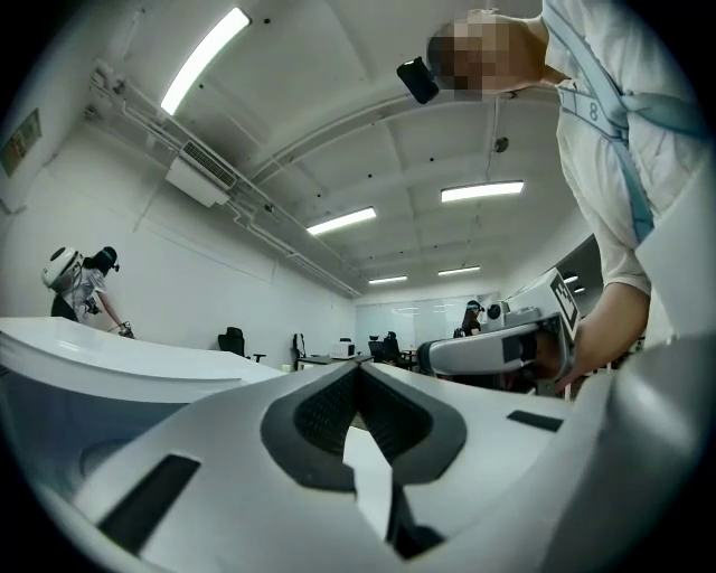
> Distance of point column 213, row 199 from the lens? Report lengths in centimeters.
183.7 centimeters
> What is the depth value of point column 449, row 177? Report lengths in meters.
2.354 meters
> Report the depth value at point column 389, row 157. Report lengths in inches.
83.9 inches
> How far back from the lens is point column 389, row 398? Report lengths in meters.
0.078 meters
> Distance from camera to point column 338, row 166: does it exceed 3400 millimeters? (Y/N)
N
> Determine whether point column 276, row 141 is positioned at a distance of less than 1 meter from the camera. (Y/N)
N
